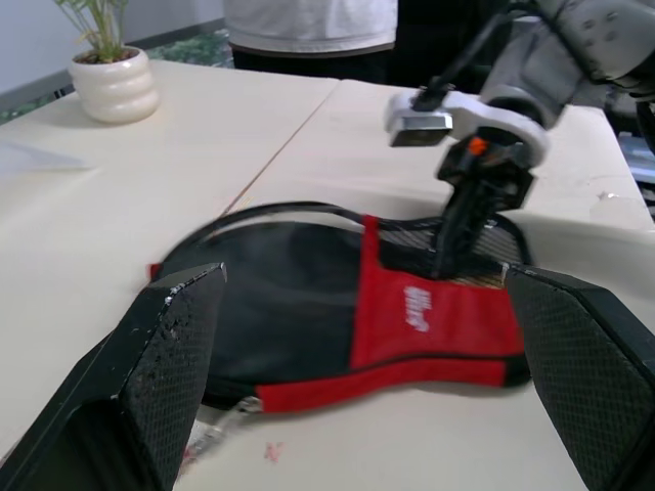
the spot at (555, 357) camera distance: 79mm
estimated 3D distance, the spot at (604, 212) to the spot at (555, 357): 379mm
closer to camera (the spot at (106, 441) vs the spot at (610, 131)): the spot at (106, 441)
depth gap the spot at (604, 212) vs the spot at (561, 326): 307mm
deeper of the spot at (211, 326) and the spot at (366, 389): the spot at (366, 389)
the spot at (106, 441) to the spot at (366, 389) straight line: 188mm
